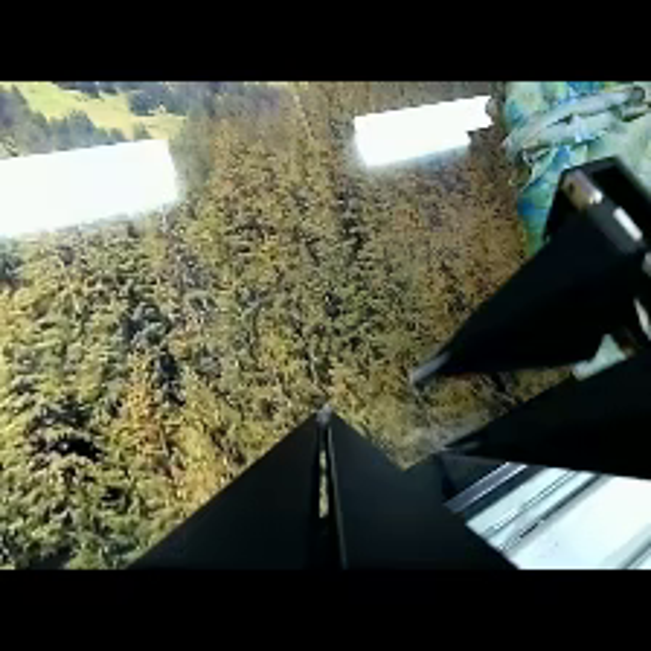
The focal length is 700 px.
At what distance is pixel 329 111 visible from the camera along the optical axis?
0.572m

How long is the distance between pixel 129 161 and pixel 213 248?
8.0 centimetres

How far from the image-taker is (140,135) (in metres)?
0.476

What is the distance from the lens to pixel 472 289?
61.7 cm

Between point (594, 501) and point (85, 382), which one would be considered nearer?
point (85, 382)

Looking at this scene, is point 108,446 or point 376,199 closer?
point 108,446

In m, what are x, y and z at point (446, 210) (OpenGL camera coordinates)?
(0.127, 0.112, -0.620)

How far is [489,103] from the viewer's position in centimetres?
68.4

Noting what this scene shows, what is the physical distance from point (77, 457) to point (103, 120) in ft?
0.725

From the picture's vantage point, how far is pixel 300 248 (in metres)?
0.528

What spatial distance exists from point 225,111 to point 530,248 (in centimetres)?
32.1

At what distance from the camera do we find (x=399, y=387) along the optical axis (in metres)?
0.551

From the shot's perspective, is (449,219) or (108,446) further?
(449,219)

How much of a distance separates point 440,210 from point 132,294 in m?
0.297

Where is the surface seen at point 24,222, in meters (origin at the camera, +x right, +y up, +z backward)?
(-0.169, 0.069, -0.423)

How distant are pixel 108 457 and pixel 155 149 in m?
0.210

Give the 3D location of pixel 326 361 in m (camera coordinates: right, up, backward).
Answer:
(0.017, -0.019, -0.519)

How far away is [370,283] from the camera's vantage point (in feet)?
1.829

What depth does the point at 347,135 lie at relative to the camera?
0.577m

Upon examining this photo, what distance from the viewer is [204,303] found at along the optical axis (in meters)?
0.476

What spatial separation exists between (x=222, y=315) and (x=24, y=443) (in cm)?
15.2
